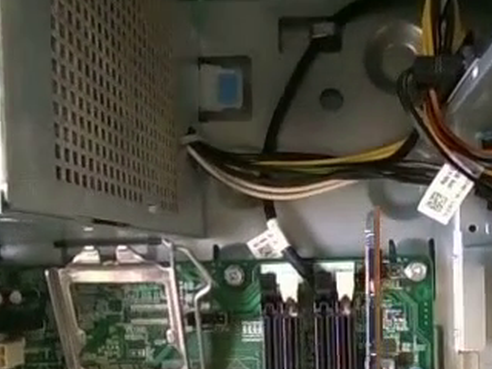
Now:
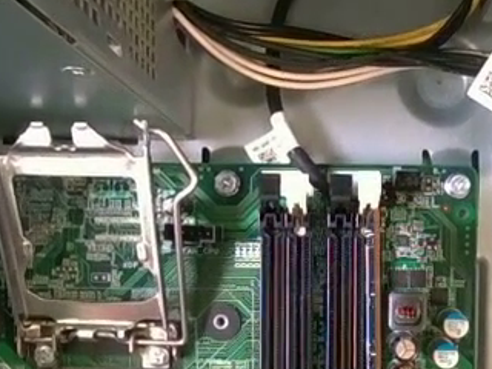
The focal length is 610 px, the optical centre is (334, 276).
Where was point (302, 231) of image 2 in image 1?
[294, 314]
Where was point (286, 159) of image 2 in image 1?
[280, 254]
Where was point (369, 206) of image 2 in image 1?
[346, 296]
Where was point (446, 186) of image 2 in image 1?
[407, 272]
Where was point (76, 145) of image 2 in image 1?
[118, 261]
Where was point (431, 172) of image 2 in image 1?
[395, 261]
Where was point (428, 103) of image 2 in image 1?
[392, 201]
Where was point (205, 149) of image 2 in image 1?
[215, 246]
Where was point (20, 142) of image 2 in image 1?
[76, 261]
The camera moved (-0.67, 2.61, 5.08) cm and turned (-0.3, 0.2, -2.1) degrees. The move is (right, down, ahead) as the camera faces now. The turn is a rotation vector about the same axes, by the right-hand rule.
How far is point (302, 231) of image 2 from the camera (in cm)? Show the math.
Same point in image 1: (294, 314)
Lens distortion: small
Without the rotation = (294, 314) rotated by (0.3, -0.2, 2.1) degrees = (291, 309)
Disparity in y = 309 - 231 = 78 px
Pixels from centre = 309 - 276 = 33 px
Depth = (focal length * move down - pixels from centre * move ahead) / disparity = (610 * 2.61 - 33 * 5.08) / 78 = (1592.1 - 167.64) / 78 = 1424.46 / 78 = 18.3 cm
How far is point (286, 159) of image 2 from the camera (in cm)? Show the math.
Same point in image 1: (280, 254)
Lens distortion: small
Without the rotation = (280, 254) rotated by (0.3, -0.2, 2.1) degrees = (279, 249)
Disparity in y = 249 - 159 = 90 px
Pixels from centre = 249 - 276 = -27 px
Depth = (focal length * move down - pixels from centre * move ahead) / disparity = (610 * 2.61 - (-27) * 5.08) / 90 = (1592.1 - (-137.16)) / 90 = 1729.26 / 90 = 19.2 cm
